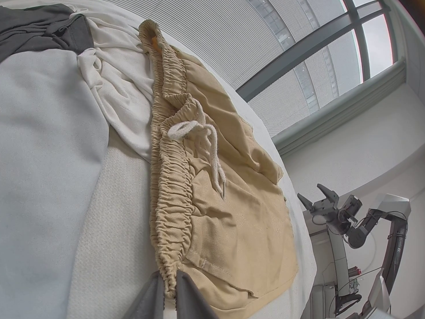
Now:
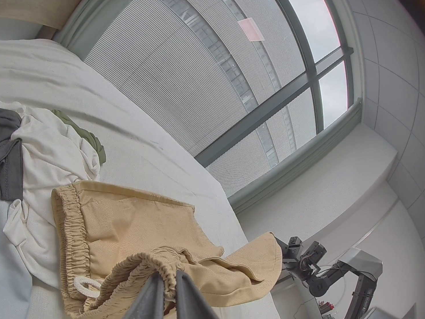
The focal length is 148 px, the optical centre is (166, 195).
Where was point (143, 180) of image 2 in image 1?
hidden
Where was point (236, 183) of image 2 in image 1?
[275, 125]
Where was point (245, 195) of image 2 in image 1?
[286, 139]
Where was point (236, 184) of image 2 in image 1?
[275, 126]
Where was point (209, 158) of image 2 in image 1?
[246, 96]
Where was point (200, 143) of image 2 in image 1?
[235, 80]
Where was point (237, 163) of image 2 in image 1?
[275, 104]
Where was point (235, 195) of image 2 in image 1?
[273, 140]
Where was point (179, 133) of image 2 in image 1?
[213, 70]
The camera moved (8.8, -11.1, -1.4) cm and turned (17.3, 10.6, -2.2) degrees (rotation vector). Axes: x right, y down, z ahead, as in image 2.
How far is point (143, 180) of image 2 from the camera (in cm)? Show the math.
Same point in image 1: hidden, so can't triangulate
Depth ≈ 42.8 cm
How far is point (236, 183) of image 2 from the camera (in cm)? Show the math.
Same point in image 1: (275, 125)
Lens distortion: too large to triangulate
Depth ≈ 171.5 cm
